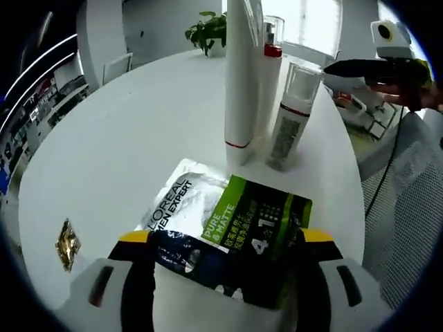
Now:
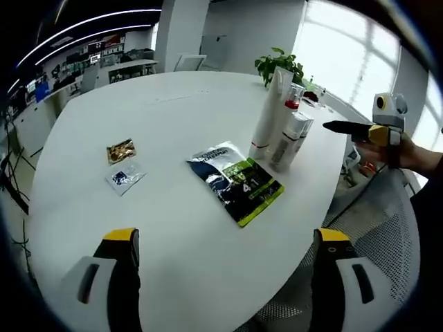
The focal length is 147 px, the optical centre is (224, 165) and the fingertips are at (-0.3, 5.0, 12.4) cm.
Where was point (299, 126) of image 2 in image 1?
[310, 86]
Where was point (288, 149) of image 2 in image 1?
[299, 131]
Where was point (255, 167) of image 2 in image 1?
[251, 189]
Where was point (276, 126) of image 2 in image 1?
[260, 97]
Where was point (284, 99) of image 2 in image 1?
[262, 44]
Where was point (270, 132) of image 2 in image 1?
[255, 112]
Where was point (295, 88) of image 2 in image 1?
[267, 21]
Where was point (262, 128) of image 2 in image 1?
[239, 113]
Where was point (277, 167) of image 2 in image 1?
[283, 164]
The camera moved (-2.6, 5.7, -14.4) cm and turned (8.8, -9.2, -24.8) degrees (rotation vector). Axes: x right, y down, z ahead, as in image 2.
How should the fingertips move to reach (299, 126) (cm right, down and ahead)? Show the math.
In image 1: (310, 86)
Lens distortion: too large to triangulate
Estimated depth: about 21.9 cm
Right of the camera: about 12.6 cm
Down from the camera: about -6.5 cm
From the fingertips = (right, down, depth) - fingertips = (12.6, -6.5, 21.9) - (-0.3, 5.0, 12.4) = (12.9, -11.5, 9.5) cm
If I closed now, would that point be between the fingertips? no
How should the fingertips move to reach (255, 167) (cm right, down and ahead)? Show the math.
In image 1: (251, 189)
Lens distortion: small
Corrected for the turn = (251, 189) rotated by (-8.8, 9.2, 24.8) degrees = (258, 229)
Shift in y = 229 - 167 = 62 px
Pixels from centre = 229 - 165 = 64 px
Depth = (focal length * move down - pixels from centre * move ahead) / shift = (147 * 5.7 - 64 * (-14.4)) / 62 = (837.9 - (-921.6)) / 62 = 1759.5 / 62 = 28.4 cm
Right of the camera = (x - centre x) * depth / focal length = (255 - 224) * 28.4 / 147 = 6.0 cm
Down from the camera = (y - centre y) * depth / focal length = (167 - 165) * 28.4 / 147 = 0.4 cm
From the fingertips = (right, down, depth) - fingertips = (6.0, 0.4, 28.4) - (-0.3, 5.0, 12.4) = (6.3, -4.6, 16.0) cm
If I closed now, would that point be between the fingertips? no
